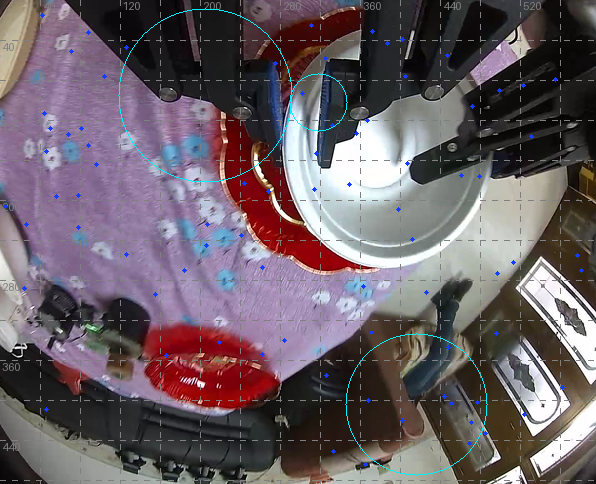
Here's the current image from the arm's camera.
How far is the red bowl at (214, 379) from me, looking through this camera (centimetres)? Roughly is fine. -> Roughly 36 centimetres from the viewpoint.
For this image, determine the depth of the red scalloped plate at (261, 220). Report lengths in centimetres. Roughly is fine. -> Estimated at 17 centimetres.
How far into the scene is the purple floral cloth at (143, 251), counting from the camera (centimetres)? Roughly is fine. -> Estimated at 21 centimetres.
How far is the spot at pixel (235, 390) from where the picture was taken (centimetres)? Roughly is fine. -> 36 centimetres, roughly.
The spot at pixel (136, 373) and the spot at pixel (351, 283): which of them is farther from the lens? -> It's the spot at pixel (136, 373).
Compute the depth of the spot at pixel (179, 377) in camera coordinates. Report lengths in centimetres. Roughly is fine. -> Depth: 32 centimetres.
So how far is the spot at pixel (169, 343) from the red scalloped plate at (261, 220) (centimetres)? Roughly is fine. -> ~25 centimetres
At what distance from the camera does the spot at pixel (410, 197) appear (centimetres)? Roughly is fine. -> The spot at pixel (410, 197) sits about 15 centimetres away.
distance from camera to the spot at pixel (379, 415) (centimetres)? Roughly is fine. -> The spot at pixel (379, 415) sits about 91 centimetres away.
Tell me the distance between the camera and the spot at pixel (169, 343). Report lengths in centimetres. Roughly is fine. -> 29 centimetres.
